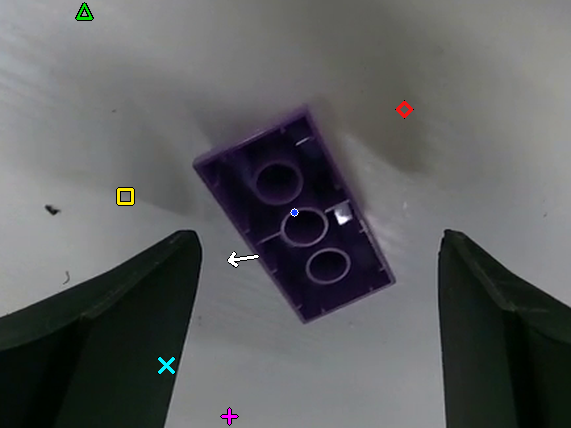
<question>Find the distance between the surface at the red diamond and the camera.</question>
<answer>14.8 cm.</answer>
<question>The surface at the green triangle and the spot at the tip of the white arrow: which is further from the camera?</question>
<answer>The spot at the tip of the white arrow.</answer>
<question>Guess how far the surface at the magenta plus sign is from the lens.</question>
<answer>21.6 cm.</answer>
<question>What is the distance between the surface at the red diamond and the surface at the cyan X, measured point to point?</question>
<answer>9.4 cm.</answer>
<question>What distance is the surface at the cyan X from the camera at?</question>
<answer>12.7 cm.</answer>
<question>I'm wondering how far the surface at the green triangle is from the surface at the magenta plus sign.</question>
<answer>16.1 cm.</answer>
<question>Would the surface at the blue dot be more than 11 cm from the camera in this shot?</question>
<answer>Yes.</answer>
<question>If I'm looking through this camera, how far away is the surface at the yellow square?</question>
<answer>15.6 cm.</answer>
